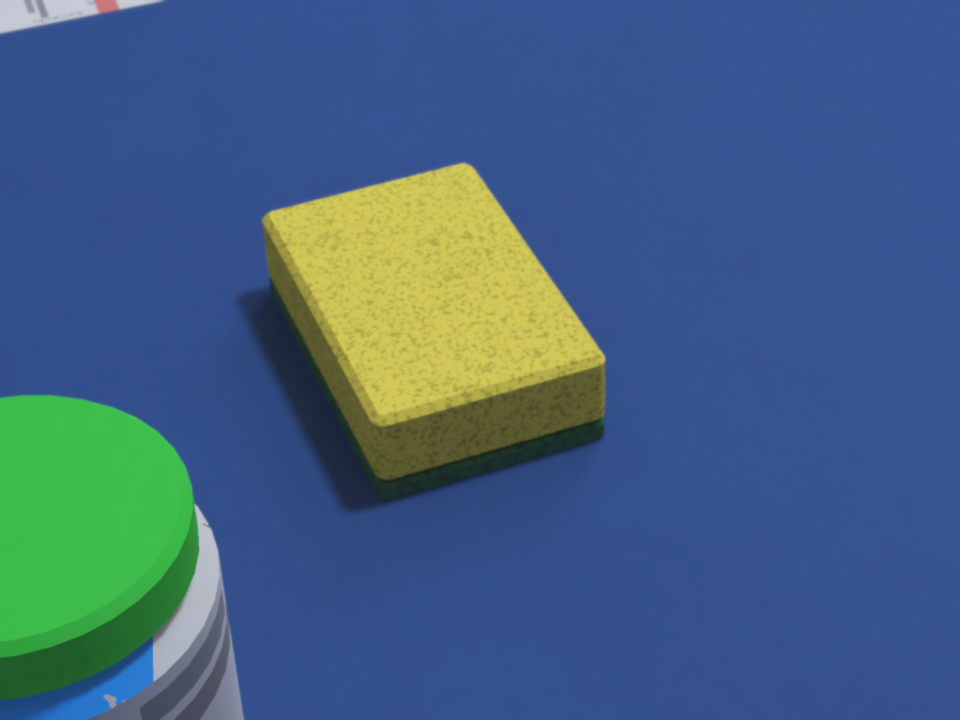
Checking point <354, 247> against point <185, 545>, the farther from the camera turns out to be point <354, 247>.
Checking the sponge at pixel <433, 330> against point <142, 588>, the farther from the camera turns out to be the sponge at pixel <433, 330>.
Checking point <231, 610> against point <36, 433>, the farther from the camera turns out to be point <231, 610>.
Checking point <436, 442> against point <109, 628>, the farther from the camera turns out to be point <436, 442>.
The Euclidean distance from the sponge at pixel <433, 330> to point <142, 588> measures 187 millimetres.
